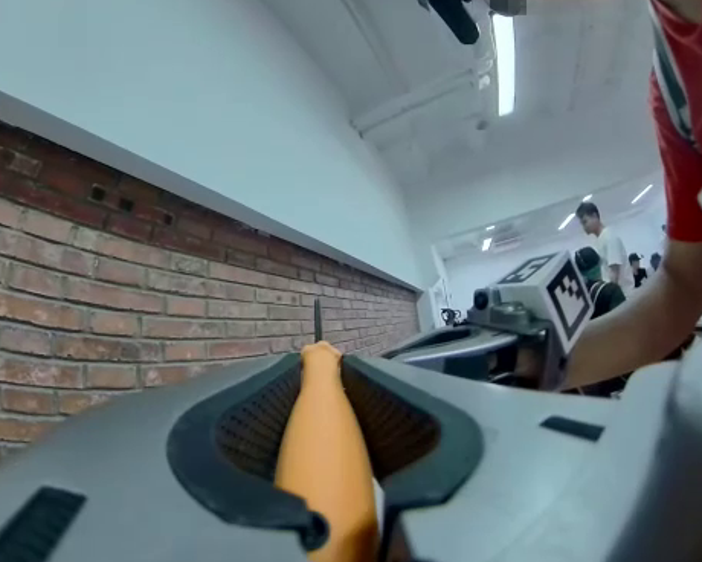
distance from the strip light near (502, 64) to pixel (196, 45) in mm? Answer: 2328 mm
distance from pixel (345, 440) to pixel (417, 184) in mm? Answer: 3685 mm
distance from pixel (254, 327) to pixel (276, 164) in mm? Answer: 605 mm
distance from pixel (206, 138) to pixel (455, 187) in mm? Answer: 3357 mm
Which one is less deep in the scene, the strip light near (502, 64) or pixel (206, 138)? Answer: pixel (206, 138)
Okay, how far behind pixel (345, 440) does pixel (196, 45) sit in mm? Answer: 349 mm
what depth is pixel (254, 327) at
(in mm) Answer: 731 mm
